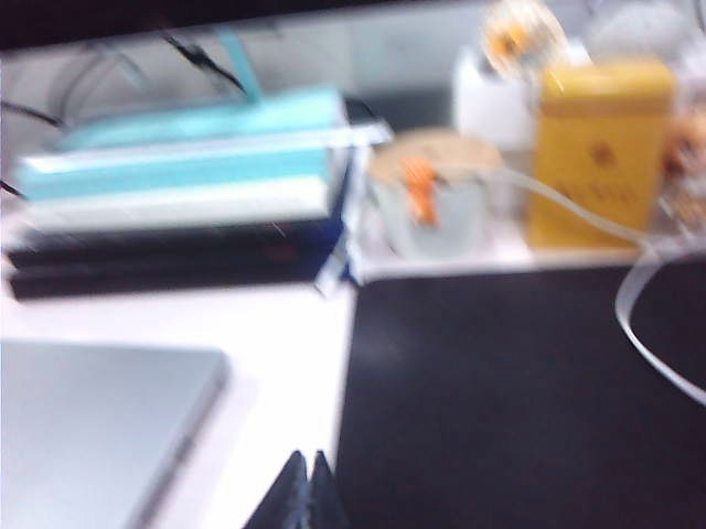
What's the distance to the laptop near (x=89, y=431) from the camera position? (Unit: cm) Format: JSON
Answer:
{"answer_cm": 27.5}
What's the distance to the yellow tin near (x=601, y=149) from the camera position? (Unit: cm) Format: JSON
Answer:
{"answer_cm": 35.2}
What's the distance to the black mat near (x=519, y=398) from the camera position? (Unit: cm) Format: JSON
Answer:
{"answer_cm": 28.0}
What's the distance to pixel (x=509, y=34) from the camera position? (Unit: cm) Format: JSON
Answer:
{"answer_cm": 39.4}
